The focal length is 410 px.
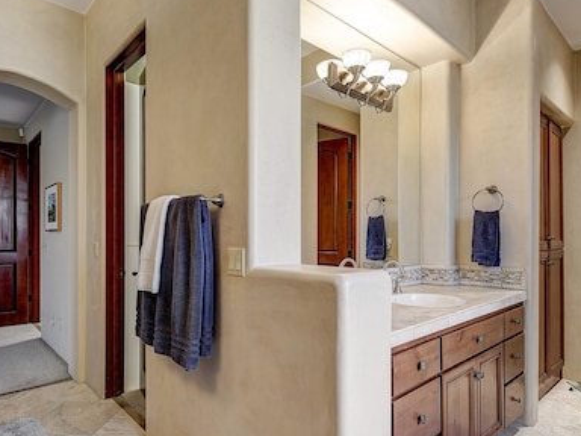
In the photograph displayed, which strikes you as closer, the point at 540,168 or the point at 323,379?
the point at 323,379

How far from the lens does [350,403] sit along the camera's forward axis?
3.94 feet

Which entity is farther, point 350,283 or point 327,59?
point 327,59

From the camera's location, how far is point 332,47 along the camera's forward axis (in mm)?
2480

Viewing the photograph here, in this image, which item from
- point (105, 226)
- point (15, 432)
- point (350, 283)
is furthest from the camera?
point (105, 226)

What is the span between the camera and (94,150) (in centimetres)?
289

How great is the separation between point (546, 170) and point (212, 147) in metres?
2.51

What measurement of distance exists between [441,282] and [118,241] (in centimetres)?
220

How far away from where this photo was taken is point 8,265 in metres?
4.99

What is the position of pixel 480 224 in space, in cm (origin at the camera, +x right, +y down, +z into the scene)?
(120, 5, 264)

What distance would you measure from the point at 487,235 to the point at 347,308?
175 centimetres

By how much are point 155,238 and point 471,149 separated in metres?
2.13

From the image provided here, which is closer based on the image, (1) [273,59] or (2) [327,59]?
(1) [273,59]

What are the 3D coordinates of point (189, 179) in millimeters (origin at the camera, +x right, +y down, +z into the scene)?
(-455, -170, 1819)

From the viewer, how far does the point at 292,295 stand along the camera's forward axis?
133 centimetres

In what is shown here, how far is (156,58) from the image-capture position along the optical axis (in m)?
2.11

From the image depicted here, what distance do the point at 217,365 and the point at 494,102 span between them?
233 centimetres

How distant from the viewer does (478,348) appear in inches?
77.8

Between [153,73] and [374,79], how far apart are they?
4.32 feet

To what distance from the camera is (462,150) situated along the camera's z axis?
2832mm

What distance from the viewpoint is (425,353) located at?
5.25 feet

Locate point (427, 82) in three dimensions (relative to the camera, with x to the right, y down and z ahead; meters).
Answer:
(0.92, -0.91, 2.87)

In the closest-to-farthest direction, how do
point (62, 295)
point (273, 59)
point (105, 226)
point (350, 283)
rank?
point (350, 283), point (273, 59), point (105, 226), point (62, 295)
